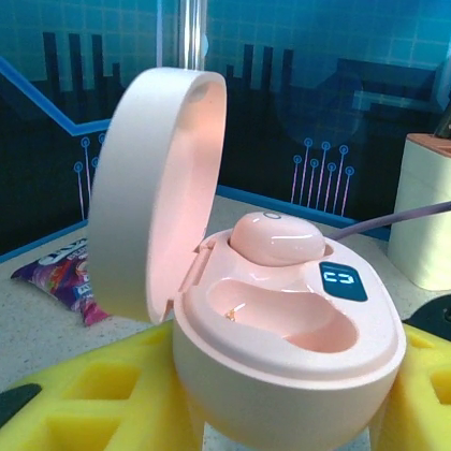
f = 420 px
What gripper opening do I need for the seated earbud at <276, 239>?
~11 mm
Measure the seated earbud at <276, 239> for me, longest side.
~20 mm
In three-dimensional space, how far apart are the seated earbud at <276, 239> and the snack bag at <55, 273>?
~503 mm
